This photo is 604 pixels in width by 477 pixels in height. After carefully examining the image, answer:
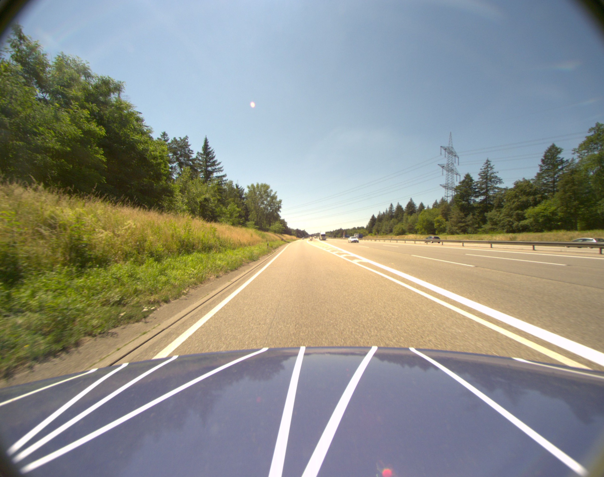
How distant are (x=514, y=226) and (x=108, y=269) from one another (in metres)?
87.8

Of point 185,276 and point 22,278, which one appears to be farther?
point 185,276

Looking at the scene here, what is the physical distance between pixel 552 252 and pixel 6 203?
2718 cm

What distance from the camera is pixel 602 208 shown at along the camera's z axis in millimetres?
46356

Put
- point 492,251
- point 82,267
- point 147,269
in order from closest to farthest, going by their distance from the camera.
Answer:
1. point 82,267
2. point 147,269
3. point 492,251

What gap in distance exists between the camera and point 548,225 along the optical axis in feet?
176

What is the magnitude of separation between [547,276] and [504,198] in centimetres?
8120

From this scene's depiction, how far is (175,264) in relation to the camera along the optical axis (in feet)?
26.1

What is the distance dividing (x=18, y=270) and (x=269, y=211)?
7335 centimetres

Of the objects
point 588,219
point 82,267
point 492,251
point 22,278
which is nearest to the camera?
point 22,278

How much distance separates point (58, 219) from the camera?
5481 millimetres

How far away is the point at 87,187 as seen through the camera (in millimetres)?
11350

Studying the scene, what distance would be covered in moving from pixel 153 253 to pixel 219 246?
638cm

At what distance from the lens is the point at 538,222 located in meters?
55.8

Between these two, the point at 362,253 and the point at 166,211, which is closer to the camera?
the point at 362,253

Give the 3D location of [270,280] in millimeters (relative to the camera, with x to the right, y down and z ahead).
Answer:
(-1304, 1549, 8387)

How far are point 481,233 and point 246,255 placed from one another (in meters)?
72.6

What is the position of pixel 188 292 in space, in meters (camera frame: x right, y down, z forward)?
(-3.46, 1.55, 6.40)

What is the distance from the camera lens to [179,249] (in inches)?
366

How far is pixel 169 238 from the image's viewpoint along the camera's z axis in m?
8.72

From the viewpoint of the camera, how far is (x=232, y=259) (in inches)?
495

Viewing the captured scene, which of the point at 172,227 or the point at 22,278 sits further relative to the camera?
the point at 172,227

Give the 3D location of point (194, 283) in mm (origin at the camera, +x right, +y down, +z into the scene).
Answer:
(-3607, 1415, 7028)
